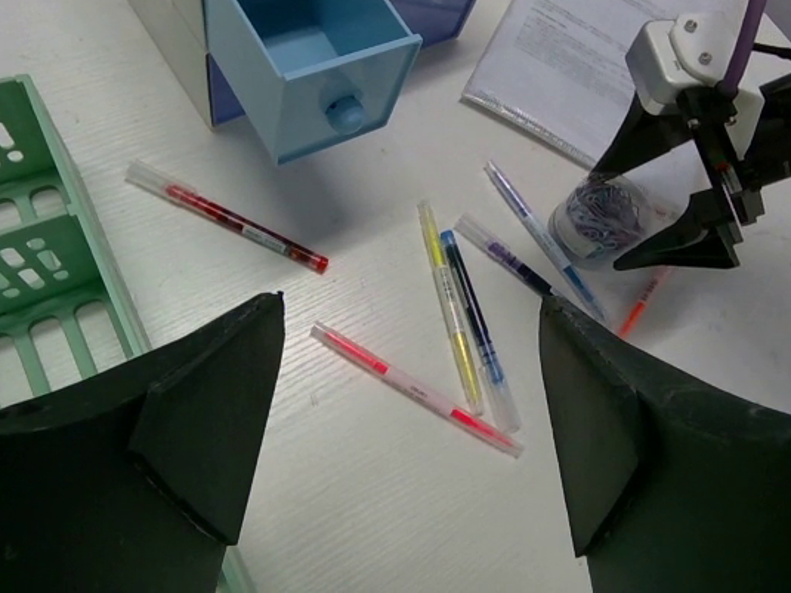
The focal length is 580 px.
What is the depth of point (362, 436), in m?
0.349
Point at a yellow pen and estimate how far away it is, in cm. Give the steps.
Location: (456, 320)
Endpoints: (423, 201), (479, 413)
Size in the image = √((479 − 423)² + (413 − 201)²) = 219 px
Real size ≈ 15.2 cm
Distance = focal length × real size ÷ size in the image = 580 × 15.2 ÷ 219 = 40.3 cm
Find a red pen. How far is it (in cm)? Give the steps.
Location: (139, 175)
Endpoints: (128, 168), (327, 264)
Size in the image = √((327 − 128)² + (264 − 168)²) = 221 px
Real size ≈ 14.0 cm
Distance = focal length × real size ÷ size in the image = 580 × 14.0 ÷ 221 = 36.7 cm
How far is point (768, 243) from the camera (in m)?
0.510
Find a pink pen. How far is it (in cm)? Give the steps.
Location: (330, 337)
Endpoints: (312, 328), (521, 453)
Size in the image = √((521 − 312)² + (453 − 328)²) = 244 px
Real size ≈ 15.5 cm
Distance = focal length × real size ÷ size in the image = 580 × 15.5 ÷ 244 = 36.8 cm
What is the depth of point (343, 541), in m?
0.323
